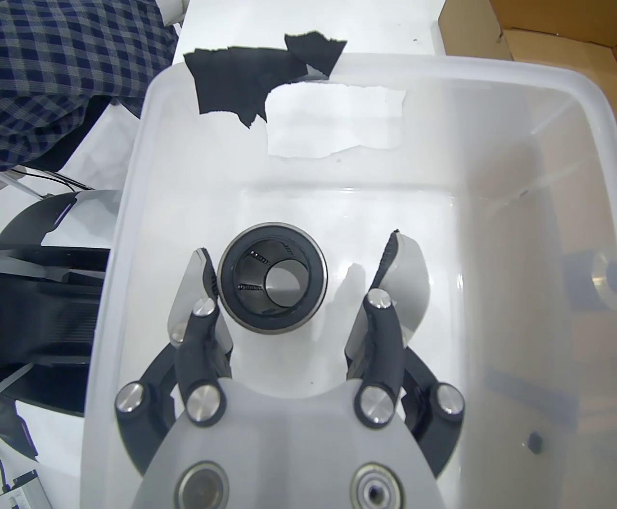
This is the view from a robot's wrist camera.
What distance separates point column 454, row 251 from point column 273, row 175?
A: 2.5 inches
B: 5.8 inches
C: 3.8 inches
B
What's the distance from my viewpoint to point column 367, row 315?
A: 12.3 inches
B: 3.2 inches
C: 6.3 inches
B
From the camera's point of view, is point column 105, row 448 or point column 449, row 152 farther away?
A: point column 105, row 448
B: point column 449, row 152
B
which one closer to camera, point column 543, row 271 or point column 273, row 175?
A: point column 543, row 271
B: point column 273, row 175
A
